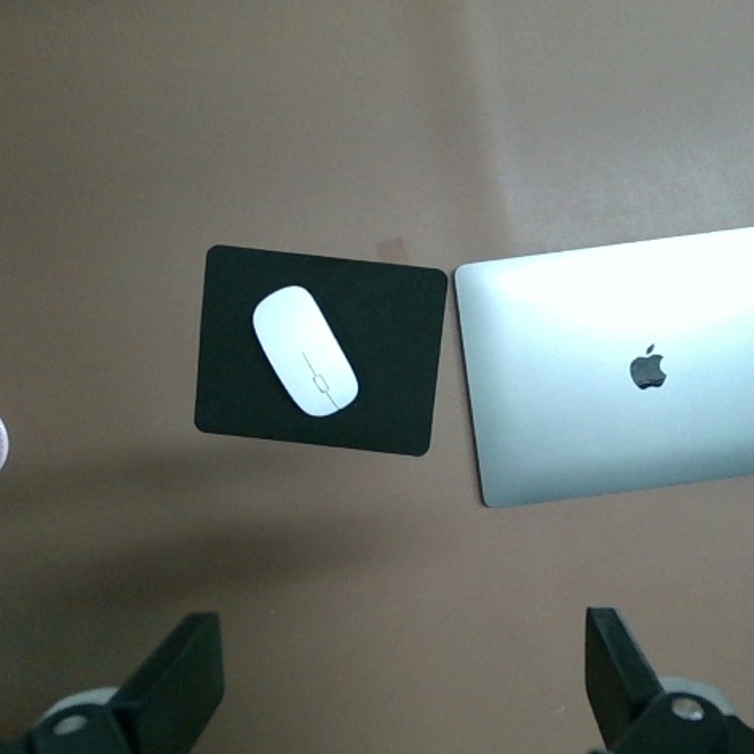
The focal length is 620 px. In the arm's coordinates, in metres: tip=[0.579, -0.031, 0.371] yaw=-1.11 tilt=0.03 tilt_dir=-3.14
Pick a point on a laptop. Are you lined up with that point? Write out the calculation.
Laptop: pixel (638, 366)
Where the gripper would land: (439, 413)
Offset right in the image: about 0.169 m
Offset up in the image: about 0.038 m
Image right, in the arm's axes = (cos(yaw), sin(yaw)) = (cos(-1.11), sin(-1.11)) = (0.445, -0.896)
Image up, in the arm's axes = (-sin(yaw), cos(yaw)) = (0.896, 0.445)
Move = offset right * image right + offset up * image up = 0.169 * (0.445, -0.896) + 0.038 * (0.896, 0.445) = (0.109, -0.135) m
New position = tip + move = (0.579, -0.031) + (0.109, -0.135) = (0.688, -0.166) m
Distance to move = sqrt(0.109^2 + (-0.135)^2) = 0.174 m
Lined up (within 0.02 m)? 0.174 >= 0.02, so no
